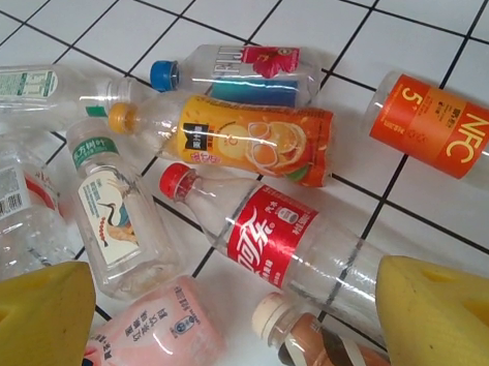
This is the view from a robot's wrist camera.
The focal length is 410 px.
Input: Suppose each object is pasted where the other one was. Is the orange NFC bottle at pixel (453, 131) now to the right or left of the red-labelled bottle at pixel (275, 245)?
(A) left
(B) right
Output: (A)
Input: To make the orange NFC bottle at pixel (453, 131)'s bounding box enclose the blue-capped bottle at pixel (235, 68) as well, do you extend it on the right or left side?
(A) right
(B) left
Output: (B)
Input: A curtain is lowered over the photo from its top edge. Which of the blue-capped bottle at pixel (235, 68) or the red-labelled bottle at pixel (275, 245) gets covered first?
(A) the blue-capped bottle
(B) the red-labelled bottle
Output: (A)
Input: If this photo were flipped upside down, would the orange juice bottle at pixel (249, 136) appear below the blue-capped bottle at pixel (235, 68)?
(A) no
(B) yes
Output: (A)
